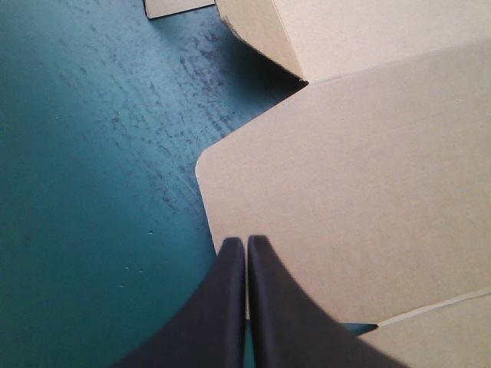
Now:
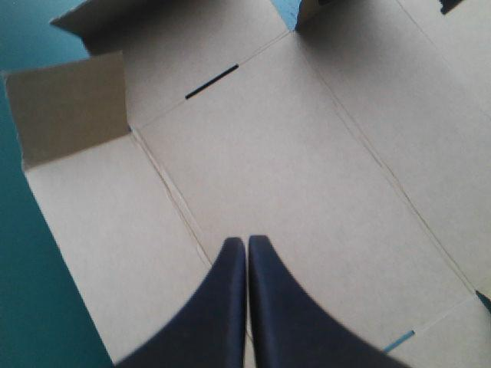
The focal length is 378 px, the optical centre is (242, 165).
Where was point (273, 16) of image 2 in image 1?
out of view
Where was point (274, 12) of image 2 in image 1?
out of view
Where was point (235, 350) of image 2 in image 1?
on the gripper
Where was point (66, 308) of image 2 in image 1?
out of view
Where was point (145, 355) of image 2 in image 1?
on the gripper
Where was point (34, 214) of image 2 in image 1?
out of view
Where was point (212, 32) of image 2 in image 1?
out of view
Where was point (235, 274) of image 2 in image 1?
on the gripper
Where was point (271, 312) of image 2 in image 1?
on the gripper
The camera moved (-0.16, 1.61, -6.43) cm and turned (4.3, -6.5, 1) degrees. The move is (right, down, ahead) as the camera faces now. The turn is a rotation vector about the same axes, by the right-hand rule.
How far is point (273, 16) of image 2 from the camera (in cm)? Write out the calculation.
Match in image 1: out of view, so can't triangulate
Depth ≈ 39.6 cm
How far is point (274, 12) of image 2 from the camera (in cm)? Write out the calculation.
Match in image 1: out of view, so can't triangulate
Depth ≈ 39.6 cm
